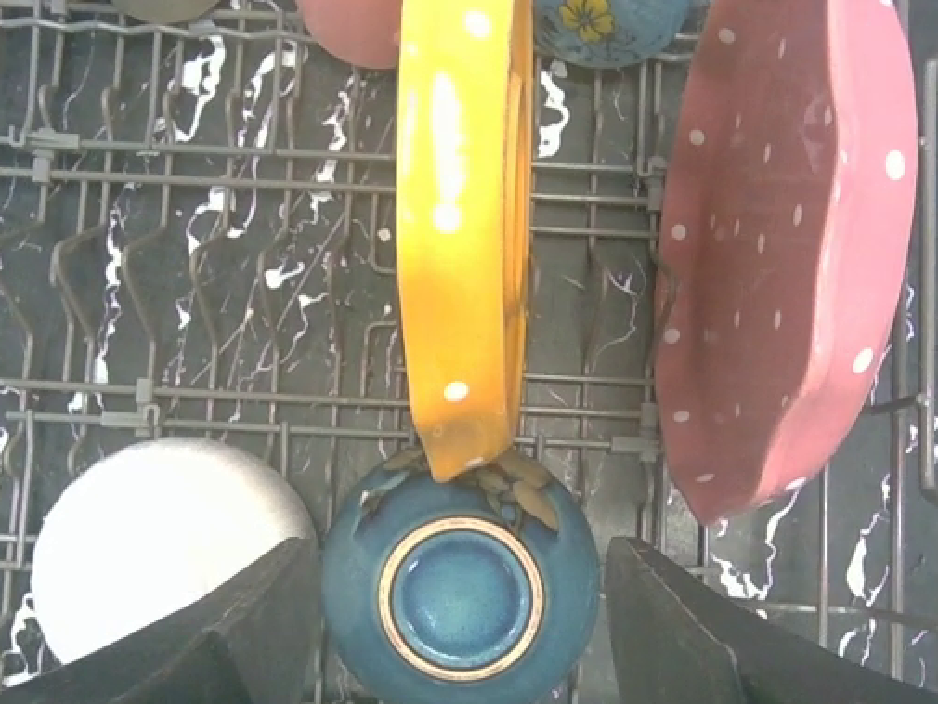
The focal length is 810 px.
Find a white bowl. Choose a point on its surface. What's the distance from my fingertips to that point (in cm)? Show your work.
Where the fingertips would meet: at (461, 554), depth ~ 14.9 cm
White bowl: at (171, 515), depth ~ 30.3 cm
Ahead = object depth - fingertip depth = 30.3 - 14.9 = 15.4 cm
Right of the fingertips ~ -11.1 cm
Down from the fingertips ~ 0.5 cm
Straight-line distance = sqrt(ahead**2 + right**2 + down**2) = sqrt(15.4**2 + (-11.1)**2 + 0.5**2) = 19.0 cm
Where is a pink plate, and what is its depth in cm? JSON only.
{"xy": [756, 242], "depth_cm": 28.3}
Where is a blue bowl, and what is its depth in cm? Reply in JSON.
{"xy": [461, 589], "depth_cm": 29.5}
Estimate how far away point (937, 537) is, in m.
0.377
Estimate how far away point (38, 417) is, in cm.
36.8
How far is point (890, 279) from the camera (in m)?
0.199
